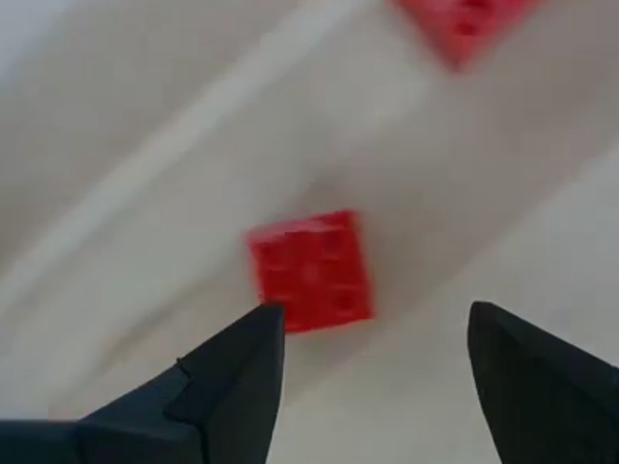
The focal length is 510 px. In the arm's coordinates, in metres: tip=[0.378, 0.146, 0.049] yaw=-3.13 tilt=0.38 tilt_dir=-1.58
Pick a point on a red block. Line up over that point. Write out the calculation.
Red block: pixel (307, 251)
Where the gripper would land: (361, 315)
Gap right in the picture: about -0.015 m
Gap up in the picture: about 0.018 m
Picture right, in the arm's axes = (cos(yaw), sin(yaw)) = (cos(-3.13), sin(-3.13)) = (-1.000, -0.012)
Picture up, in the arm's axes = (-sin(yaw), cos(yaw)) = (0.012, -1.000)
Move = gap right * picture right + gap up * picture up = -0.015 * (-1.000, -0.012) + 0.018 * (0.012, -1.000) = (0.015, -0.018) m
Goal = tip + move = (0.378, 0.146) + (0.015, -0.018) = (0.393, 0.128) m
Length of the move = sqrt(0.015^2 + (-0.018)^2) = 0.023 m
Lined up before moving (within 0.02 m)? 0.023 >= 0.02, so no
